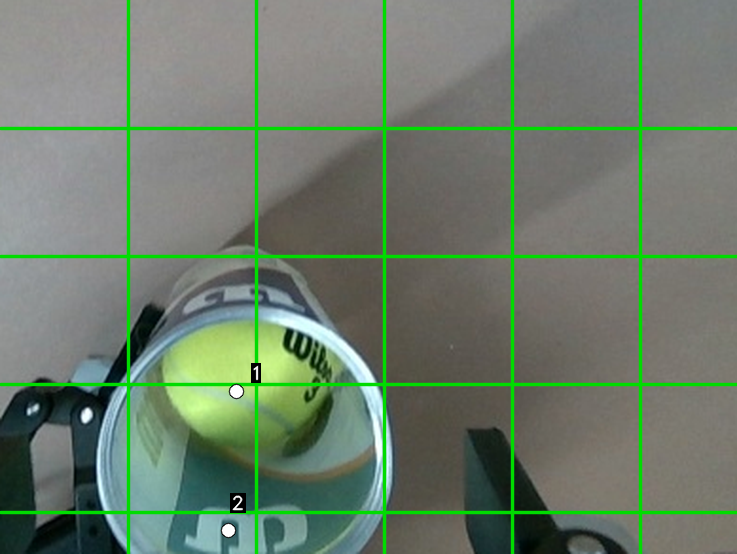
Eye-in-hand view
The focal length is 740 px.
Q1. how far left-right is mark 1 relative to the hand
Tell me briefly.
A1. 0.9 cm left.

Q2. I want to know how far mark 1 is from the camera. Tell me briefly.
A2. I'd say 23.6 cm.

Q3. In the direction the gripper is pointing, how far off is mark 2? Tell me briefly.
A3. It's 5.0 cm.

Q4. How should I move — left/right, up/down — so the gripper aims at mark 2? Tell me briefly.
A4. 1.0 cm left and 5.3 cm down to line up with mark 2.

